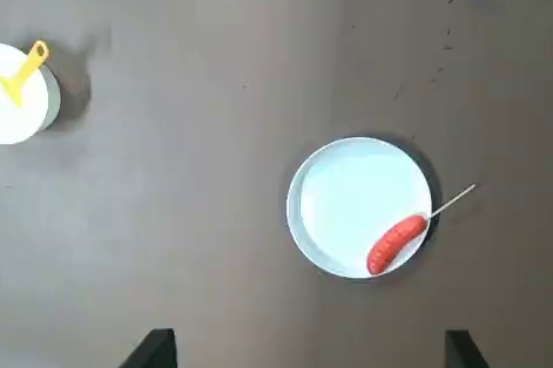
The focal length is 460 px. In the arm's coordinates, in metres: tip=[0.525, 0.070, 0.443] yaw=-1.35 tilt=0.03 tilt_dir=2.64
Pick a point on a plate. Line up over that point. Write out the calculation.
Plate: pixel (358, 184)
Spot straight below the gripper: (339, 171)
Offset right in the picture: about 0.024 m
Offset up in the picture: about -0.017 m
Picture right, in the arm's axes = (cos(yaw), sin(yaw)) = (cos(-1.35), sin(-1.35)) = (0.219, -0.976)
Picture up, in the arm's axes = (-sin(yaw), cos(yaw)) = (0.976, 0.219)
Move = offset right * picture right + offset up * picture up = 0.024 * (0.219, -0.976) + (-0.017) * (0.976, 0.219) = (-0.011, -0.027) m
New position = tip + move = (0.525, 0.070) + (-0.011, -0.027) = (0.514, 0.043) m
Length of the move = sqrt((-0.011)^2 + (-0.027)^2) = 0.029 m
Lined up already (within 0.02 m)? 0.029 >= 0.02, so no
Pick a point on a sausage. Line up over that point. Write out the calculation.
Sausage: pixel (409, 229)
Spot straight below the gripper: (339, 171)
Offset right in the picture: about 0.087 m
Offset up in the picture: about -0.070 m
Picture right, in the arm's axes = (cos(yaw), sin(yaw)) = (cos(-1.35), sin(-1.35)) = (0.219, -0.976)
Picture up, in the arm's axes = (-sin(yaw), cos(yaw)) = (0.976, 0.219)
Move = offset right * picture right + offset up * picture up = 0.087 * (0.219, -0.976) + (-0.070) * (0.976, 0.219) = (-0.049, -0.100) m
New position = tip + move = (0.525, 0.070) + (-0.049, -0.100) = (0.476, -0.030) m
Length of the move = sqrt((-0.049)^2 + (-0.100)^2) = 0.111 m
Lined up already (within 0.02 m)? 0.111 >= 0.02, so no
